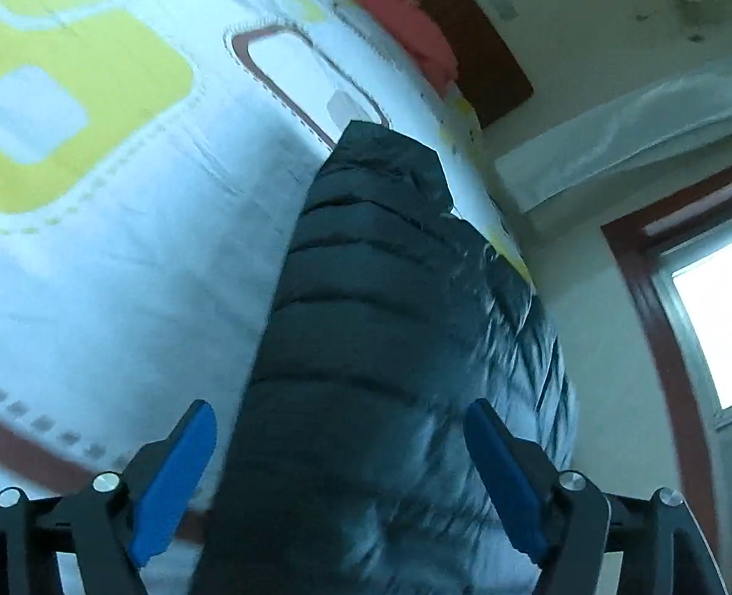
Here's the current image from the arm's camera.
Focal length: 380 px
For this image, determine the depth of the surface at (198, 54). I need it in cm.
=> 25.2 centimeters.
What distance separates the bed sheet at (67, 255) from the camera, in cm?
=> 13.2 centimeters.
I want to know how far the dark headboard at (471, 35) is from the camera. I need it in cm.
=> 136.1 centimeters.
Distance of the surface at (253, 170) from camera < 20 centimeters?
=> Nope.
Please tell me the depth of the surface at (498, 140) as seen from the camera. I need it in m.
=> 1.640 meters.
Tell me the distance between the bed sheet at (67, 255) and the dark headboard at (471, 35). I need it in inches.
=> 71.0 inches.
